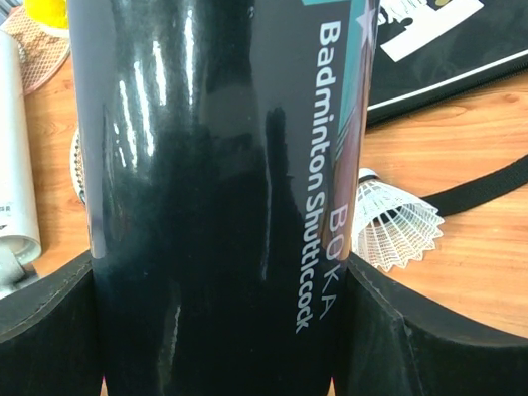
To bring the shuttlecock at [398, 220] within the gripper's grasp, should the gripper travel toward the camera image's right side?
yes

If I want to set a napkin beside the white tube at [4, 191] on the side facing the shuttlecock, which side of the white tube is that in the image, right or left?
right

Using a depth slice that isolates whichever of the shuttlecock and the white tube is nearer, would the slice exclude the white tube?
yes

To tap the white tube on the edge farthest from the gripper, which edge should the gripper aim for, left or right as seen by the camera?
left

